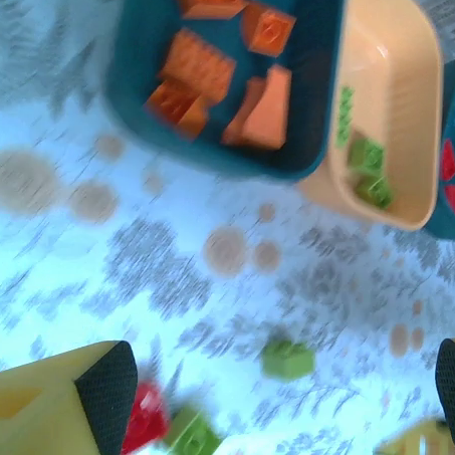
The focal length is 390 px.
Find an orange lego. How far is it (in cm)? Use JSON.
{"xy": [267, 27], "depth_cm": 32.6}
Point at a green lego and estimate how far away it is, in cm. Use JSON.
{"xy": [287, 362], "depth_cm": 30.6}
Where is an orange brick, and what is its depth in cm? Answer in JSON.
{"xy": [193, 62], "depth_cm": 28.0}
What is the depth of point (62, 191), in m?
0.241
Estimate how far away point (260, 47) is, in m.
0.334
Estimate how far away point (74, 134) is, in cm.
24.7
